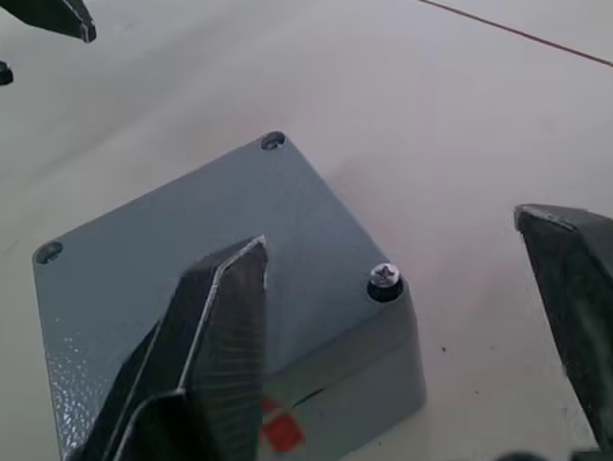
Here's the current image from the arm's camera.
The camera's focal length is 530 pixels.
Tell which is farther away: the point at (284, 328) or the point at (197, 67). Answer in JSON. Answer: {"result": "point at (197, 67)"}
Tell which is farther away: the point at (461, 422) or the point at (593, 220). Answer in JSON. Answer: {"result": "point at (461, 422)"}
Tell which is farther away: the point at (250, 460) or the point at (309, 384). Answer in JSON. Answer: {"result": "point at (309, 384)"}
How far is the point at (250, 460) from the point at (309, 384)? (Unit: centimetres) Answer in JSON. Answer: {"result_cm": 3.3}
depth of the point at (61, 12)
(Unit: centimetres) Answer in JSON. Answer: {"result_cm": 15.8}
